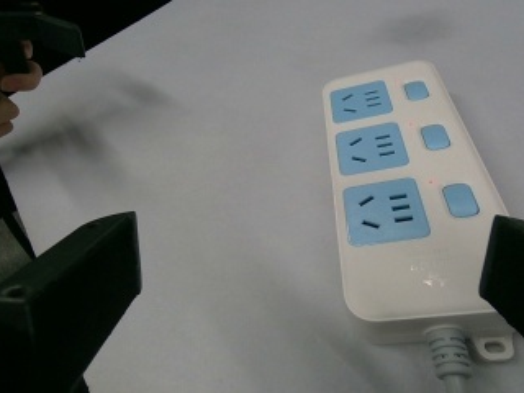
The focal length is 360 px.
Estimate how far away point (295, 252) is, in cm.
19.7
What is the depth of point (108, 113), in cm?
38.2
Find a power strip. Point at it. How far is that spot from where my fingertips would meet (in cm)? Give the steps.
Where the fingertips would meet: pixel (301, 217), depth ≈ 11.2 cm
Power strip: pixel (416, 197), depth ≈ 16.1 cm
Forward = object depth − fingertip depth = 16.1 − 11.2 = 4.9 cm
Right of the fingertips ≈ 5.6 cm
Down from the fingertips ≈ -0.6 cm
Straight-line distance = √(forward² + right² + down²) = √(4.9² + 5.6² + (-0.6)²) = 7.5 cm
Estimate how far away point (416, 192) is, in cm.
16.3
